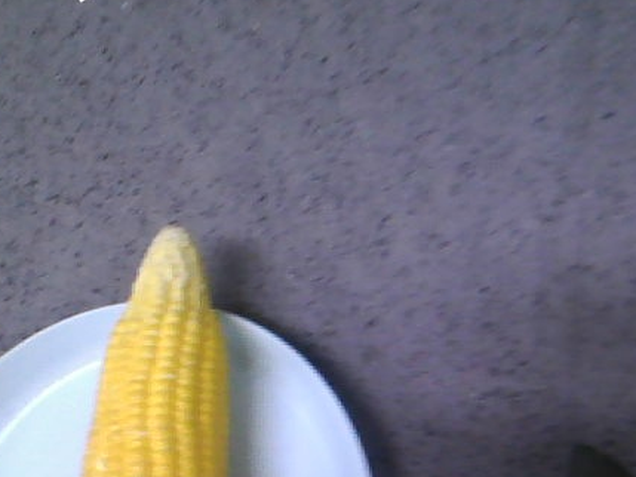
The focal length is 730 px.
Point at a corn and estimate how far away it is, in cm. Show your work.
Pixel: (160, 418)
Endpoints: (85, 463), (226, 466)
Size in pixels = sqrt((226 - 85)**2 + (466 - 463)**2) = 141 px
Actual size ~ 4.3 cm
Distance = focal length * actual size / size in pixels = 730 * 4.3 / 141 = 22.3 cm
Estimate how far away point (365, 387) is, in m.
0.267
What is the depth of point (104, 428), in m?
0.229
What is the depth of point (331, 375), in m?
0.271
